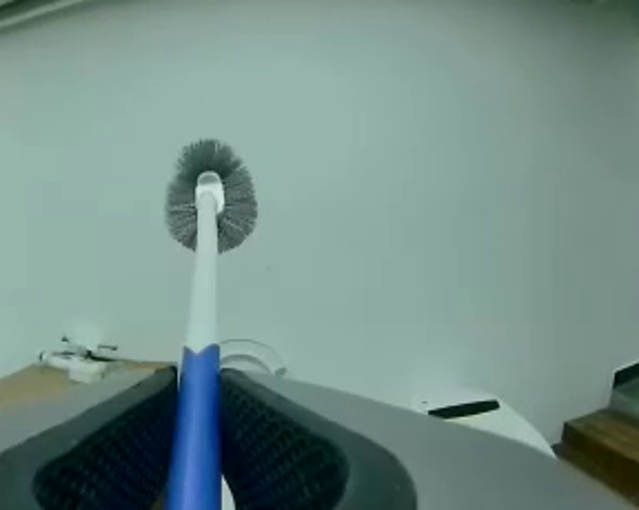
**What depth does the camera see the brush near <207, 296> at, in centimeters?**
Roughly 13 cm.

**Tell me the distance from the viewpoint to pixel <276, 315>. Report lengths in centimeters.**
Roughly 133 cm.

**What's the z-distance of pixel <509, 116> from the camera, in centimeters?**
Roughly 150 cm.

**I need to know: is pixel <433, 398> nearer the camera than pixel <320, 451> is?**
No.

